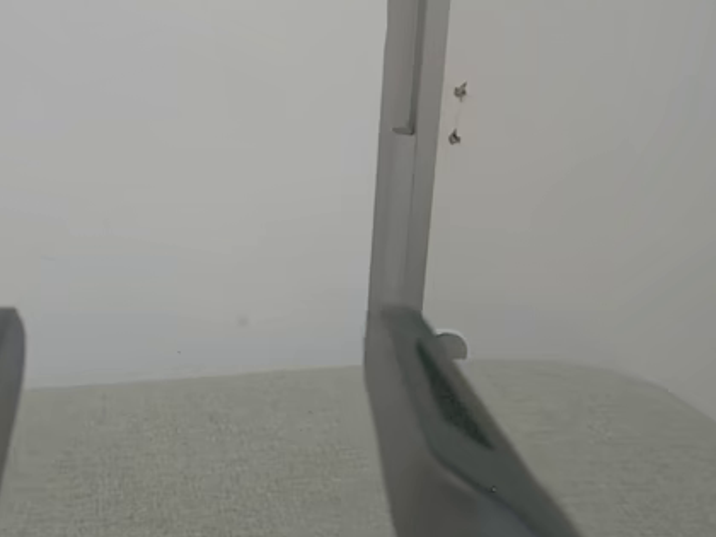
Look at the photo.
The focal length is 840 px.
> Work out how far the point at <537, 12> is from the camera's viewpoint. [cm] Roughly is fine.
about 66 cm
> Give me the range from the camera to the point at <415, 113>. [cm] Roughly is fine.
about 65 cm
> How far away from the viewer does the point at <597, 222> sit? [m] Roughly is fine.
about 0.76 m
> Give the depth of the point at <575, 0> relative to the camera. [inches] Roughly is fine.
about 26 in
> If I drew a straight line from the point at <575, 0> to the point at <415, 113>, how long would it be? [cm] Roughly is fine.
about 15 cm
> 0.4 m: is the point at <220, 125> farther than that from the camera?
yep
